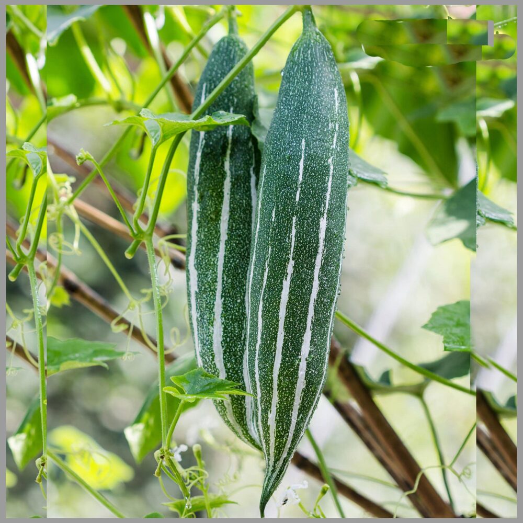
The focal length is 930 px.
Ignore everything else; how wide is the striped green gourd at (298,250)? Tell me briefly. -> The striped green gourd at (298,250) measures 57 mm across.
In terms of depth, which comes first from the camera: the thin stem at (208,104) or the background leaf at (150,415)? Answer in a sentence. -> Between the thin stem at (208,104) and the background leaf at (150,415), the lens is nearest to the thin stem.
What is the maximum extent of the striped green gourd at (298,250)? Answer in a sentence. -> The longest measurement of the striped green gourd at (298,250) is around 324 mm.
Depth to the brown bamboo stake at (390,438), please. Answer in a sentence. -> The brown bamboo stake at (390,438) has a depth from the camera of 785 mm.
